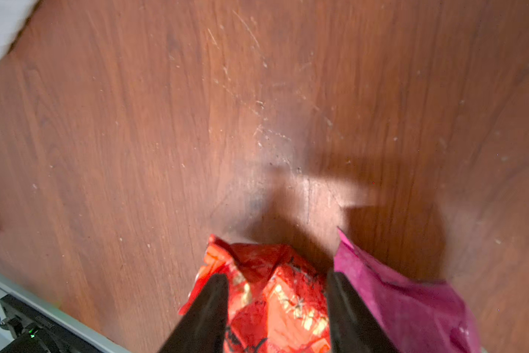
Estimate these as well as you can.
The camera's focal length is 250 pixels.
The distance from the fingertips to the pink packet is 4.7 cm.
